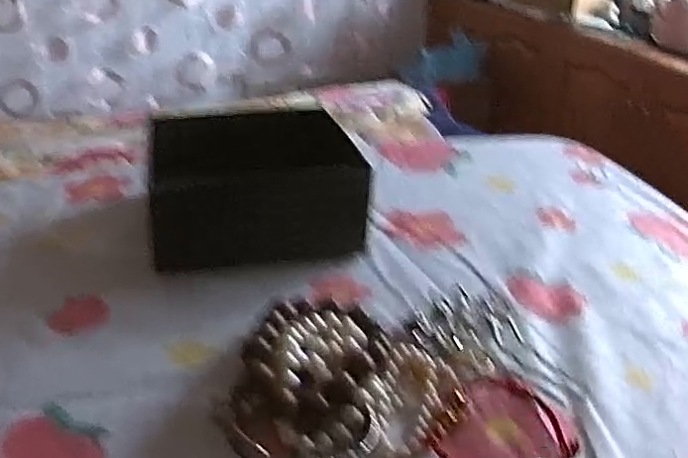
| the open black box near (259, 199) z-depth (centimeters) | 33 |
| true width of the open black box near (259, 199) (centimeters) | 12 |
